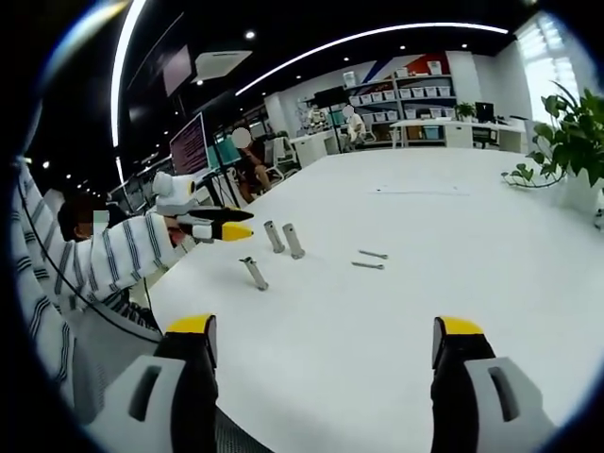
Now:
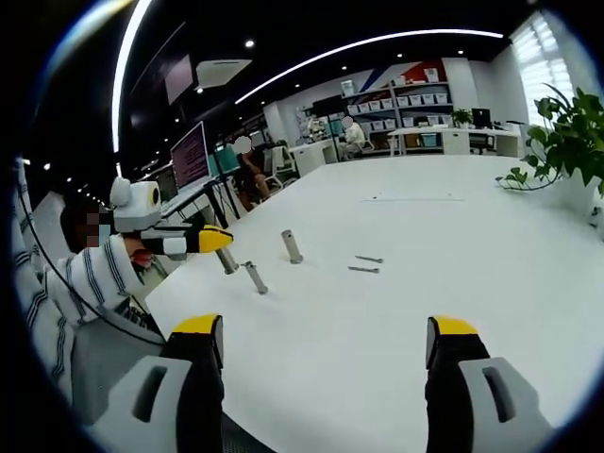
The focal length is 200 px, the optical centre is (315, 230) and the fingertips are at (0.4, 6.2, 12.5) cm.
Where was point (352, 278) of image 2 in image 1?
[356, 275]
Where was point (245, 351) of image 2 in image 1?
[245, 348]
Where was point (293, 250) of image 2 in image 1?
[294, 244]
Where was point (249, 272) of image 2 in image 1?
[249, 268]
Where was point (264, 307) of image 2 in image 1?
[265, 303]
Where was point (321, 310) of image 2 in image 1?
[324, 308]
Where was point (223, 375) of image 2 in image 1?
[216, 374]
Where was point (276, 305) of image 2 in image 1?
[276, 301]
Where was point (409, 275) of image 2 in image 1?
[414, 271]
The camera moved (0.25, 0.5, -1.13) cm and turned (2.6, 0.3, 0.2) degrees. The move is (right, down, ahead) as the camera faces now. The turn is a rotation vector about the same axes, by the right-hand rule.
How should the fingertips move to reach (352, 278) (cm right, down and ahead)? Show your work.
In image 1: (356, 275)
Lens distortion: small
Corrected for the turn = (356, 275) rotated by (-2.6, -0.3, -0.2) degrees = (356, 284)
Shift in y = 284 − 278 = 6 px, too small to triangulate
Depth ≈ 30.1 cm
Right of the camera ≈ 5.8 cm
Down from the camera ≈ 7.5 cm
Offset = (right, down, depth) − fingertips = (5.8, 7.5, 30.1) − (0.4, 6.2, 12.5) = (5.4, 1.3, 17.6) cm
Is that point where the fingertips would close? no
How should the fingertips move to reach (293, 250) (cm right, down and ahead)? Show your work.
In image 1: (294, 244)
Lens distortion: small
Corrected for the turn = (294, 244) rotated by (-2.6, -0.3, -0.2) degrees = (293, 253)
Shift in y = 253 − 250 = 3 px, too small to triangulate
Depth ≈ 36.9 cm
Right of the camera = (x − centre x) × depth / focal length = (293 − 315) × 36.9 / 200 = -4.1 cm
Down from the camera = (y − centre y) × depth / focal length = (250 − 230) × 36.9 / 200 = 3.7 cm
Offset = (right, down, depth) − fingertips = (-4.1, 3.7, 36.9) − (0.4, 6.2, 12.5) = (-4.5, -2.5, 24.4) cm
Is that point where the fingertips would close? no
